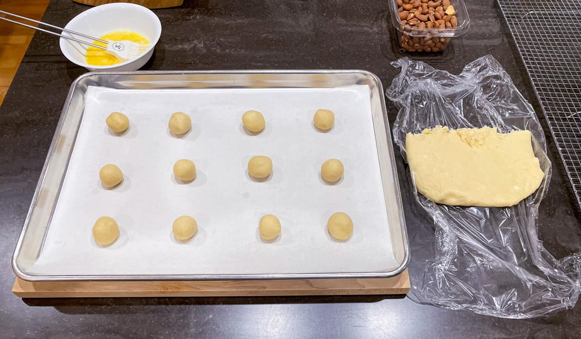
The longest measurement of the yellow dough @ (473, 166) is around 168 millimeters.
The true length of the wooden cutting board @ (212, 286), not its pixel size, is 431 millimeters.
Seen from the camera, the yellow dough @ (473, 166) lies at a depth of 603 millimeters.
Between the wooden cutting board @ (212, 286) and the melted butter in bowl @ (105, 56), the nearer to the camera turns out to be the wooden cutting board.
